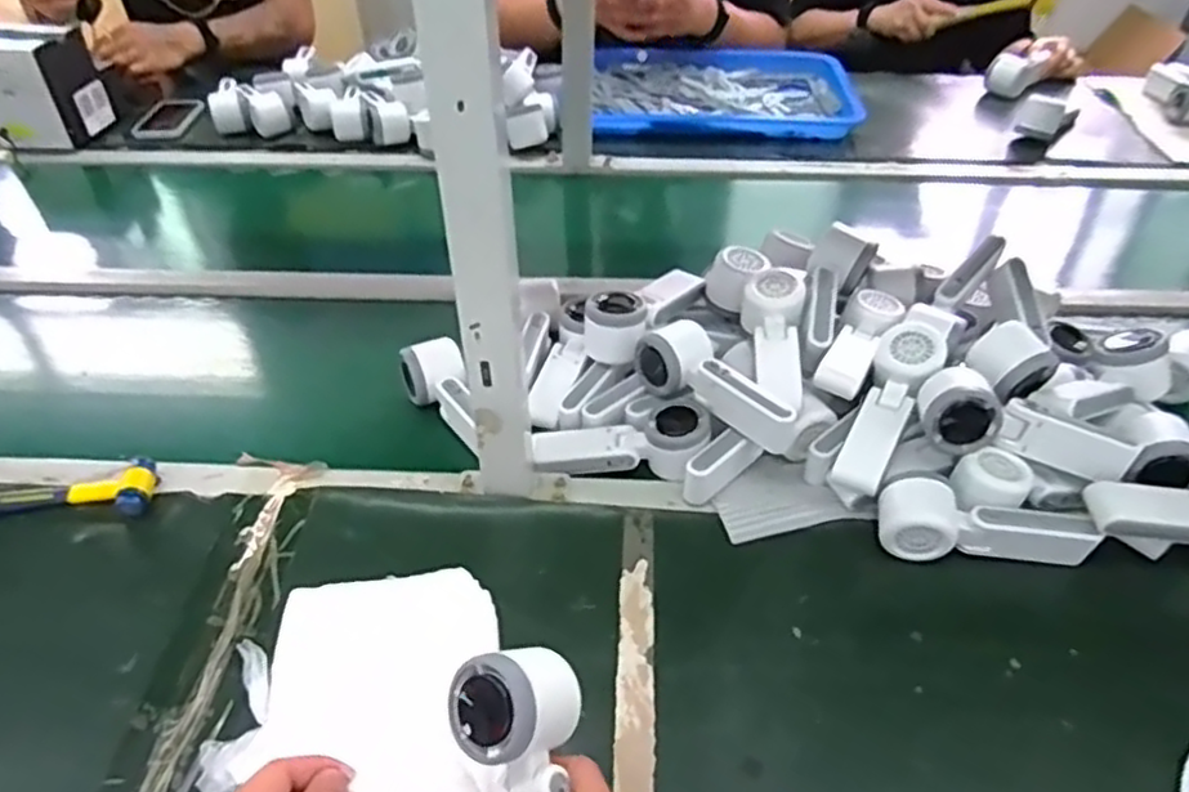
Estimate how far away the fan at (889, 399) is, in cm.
69.9
